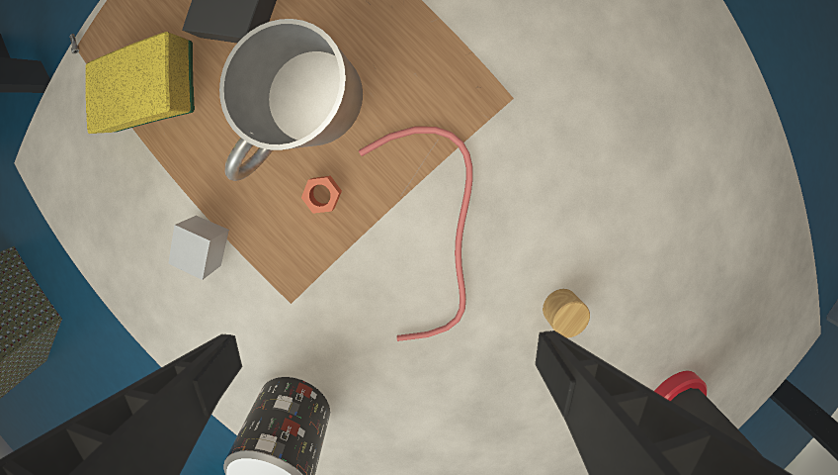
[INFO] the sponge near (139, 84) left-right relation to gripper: Left
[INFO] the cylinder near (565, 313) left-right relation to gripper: Right
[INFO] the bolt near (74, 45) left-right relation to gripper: Left
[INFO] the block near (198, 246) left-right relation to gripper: Left
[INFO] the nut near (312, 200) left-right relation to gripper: Left
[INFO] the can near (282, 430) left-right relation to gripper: Left
